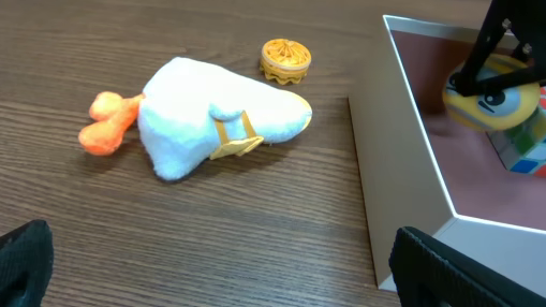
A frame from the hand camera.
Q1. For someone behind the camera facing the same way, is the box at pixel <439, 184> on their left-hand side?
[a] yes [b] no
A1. [b] no

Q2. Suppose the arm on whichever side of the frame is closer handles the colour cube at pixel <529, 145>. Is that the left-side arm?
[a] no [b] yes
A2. [a] no

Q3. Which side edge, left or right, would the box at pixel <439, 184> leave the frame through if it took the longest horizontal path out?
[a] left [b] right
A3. [a] left

